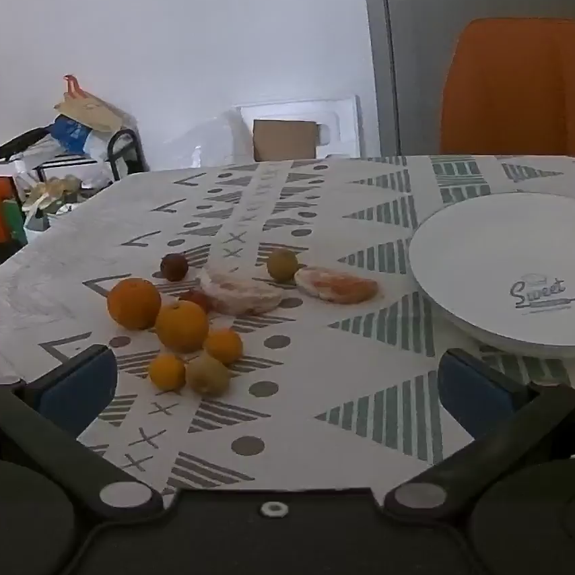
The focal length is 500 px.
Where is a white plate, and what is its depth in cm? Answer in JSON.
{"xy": [542, 275], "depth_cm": 35.0}
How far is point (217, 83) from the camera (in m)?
1.86
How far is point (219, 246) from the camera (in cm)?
46.8
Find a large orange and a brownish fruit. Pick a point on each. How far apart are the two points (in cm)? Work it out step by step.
Large orange: pixel (134, 303), depth ≈ 37.0 cm
Brownish fruit: pixel (205, 373), depth ≈ 30.0 cm
Gap in the image plane ≈ 7.2 cm
Depth gap = 37.0 − 30.0 = 7.0 cm
Distance = √(gap in the image plane² + depth gap²) = √(7.2² + 7.0²) = 10.0 cm
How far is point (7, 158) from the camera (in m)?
1.94
